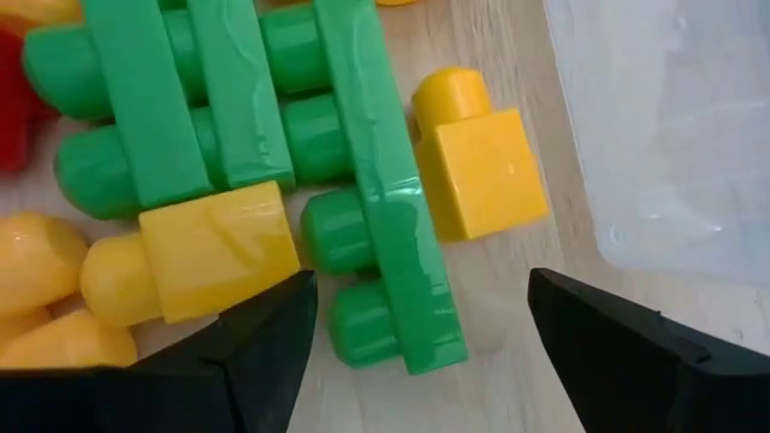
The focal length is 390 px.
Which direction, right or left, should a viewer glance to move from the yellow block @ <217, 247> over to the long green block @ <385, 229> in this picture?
right
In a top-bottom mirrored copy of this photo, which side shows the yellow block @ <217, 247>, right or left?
left
